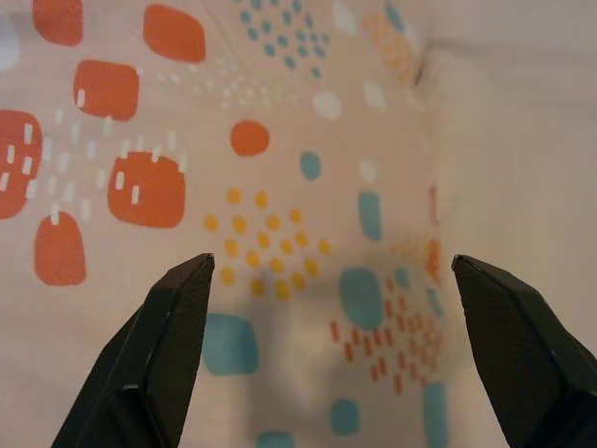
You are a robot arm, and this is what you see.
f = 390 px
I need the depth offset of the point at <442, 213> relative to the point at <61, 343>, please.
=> Around 105 millimeters
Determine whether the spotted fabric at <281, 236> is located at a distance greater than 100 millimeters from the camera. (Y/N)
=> Y
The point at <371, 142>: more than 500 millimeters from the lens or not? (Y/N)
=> N
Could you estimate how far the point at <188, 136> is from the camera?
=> Around 188 millimeters
